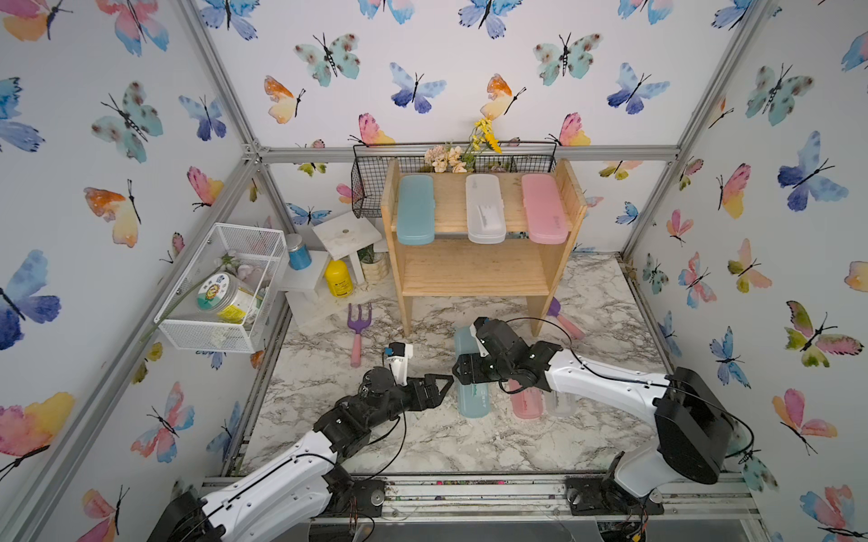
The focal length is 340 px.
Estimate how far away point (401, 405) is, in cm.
68.4
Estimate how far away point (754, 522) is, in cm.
72.4
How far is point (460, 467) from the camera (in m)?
0.801
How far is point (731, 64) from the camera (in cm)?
77.7
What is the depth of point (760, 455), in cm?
74.5
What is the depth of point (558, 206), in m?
0.713
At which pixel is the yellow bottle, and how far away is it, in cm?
(340, 281), 103.7 cm
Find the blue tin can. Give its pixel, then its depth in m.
(299, 256), 0.951 m
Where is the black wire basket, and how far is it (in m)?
(368, 172), 0.978 m
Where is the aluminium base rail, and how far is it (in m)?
(529, 497), 0.763 m
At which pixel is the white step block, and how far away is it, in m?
(309, 304), 1.080 m
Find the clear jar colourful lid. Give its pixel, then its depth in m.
(219, 291), 0.642 m
